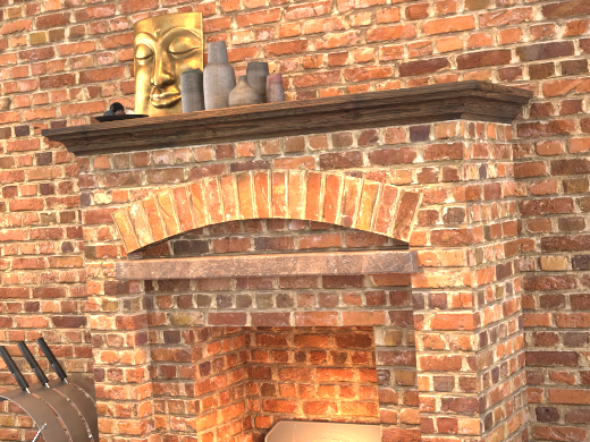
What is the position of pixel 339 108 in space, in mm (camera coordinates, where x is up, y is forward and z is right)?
(416, 3715, 167)

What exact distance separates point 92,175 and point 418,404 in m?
1.73

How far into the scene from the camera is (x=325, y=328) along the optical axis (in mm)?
4485

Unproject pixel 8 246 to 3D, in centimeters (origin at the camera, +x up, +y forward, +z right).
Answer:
(-14, 550, -151)

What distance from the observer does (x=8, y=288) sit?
5.52 metres

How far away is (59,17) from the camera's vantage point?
17.2ft

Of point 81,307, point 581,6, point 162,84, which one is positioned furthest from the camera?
point 81,307

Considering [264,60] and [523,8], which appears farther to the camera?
[264,60]

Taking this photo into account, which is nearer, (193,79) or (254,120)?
(254,120)

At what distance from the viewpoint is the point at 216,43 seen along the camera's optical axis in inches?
176

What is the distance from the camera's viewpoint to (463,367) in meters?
3.60

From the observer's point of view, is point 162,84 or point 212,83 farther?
point 162,84

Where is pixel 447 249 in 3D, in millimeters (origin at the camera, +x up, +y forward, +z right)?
(-105, 3607, 552)

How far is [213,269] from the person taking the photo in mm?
4085

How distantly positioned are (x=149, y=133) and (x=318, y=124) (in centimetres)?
79

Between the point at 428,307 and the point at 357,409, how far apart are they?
3.10 feet

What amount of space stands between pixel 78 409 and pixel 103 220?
1.05m

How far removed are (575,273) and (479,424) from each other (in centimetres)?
77

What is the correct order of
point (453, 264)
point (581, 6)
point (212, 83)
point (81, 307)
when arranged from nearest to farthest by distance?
1. point (453, 264)
2. point (581, 6)
3. point (212, 83)
4. point (81, 307)

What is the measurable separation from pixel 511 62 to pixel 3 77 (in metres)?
2.79

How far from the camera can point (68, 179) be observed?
5.26 meters

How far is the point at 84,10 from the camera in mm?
5141

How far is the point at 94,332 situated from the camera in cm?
450
